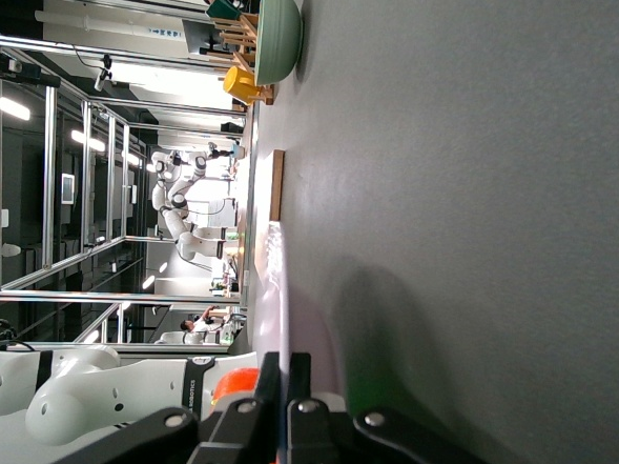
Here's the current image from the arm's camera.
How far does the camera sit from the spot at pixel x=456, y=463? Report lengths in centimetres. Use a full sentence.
In this image, the depth of the spot at pixel x=456, y=463 is roughly 9 centimetres.
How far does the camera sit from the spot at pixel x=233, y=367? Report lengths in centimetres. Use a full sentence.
In this image, the depth of the spot at pixel x=233, y=367 is roughly 79 centimetres.
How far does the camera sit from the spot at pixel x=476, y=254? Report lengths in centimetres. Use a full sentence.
In this image, the depth of the spot at pixel x=476, y=254 is roughly 14 centimetres.
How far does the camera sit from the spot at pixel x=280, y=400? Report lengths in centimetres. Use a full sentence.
In this image, the depth of the spot at pixel x=280, y=400 is roughly 14 centimetres.
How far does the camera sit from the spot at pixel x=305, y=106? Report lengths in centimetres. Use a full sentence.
In this image, the depth of the spot at pixel x=305, y=106 is roughly 48 centimetres.
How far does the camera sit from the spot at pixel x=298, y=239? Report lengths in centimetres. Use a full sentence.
In this image, the depth of the spot at pixel x=298, y=239 is roughly 48 centimetres.
